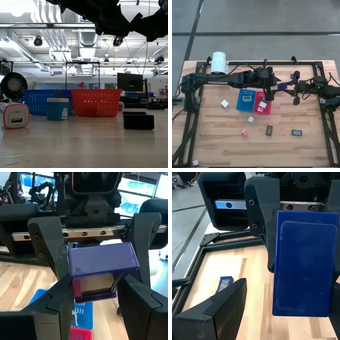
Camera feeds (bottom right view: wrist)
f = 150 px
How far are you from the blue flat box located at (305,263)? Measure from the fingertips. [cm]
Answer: 3.3 cm
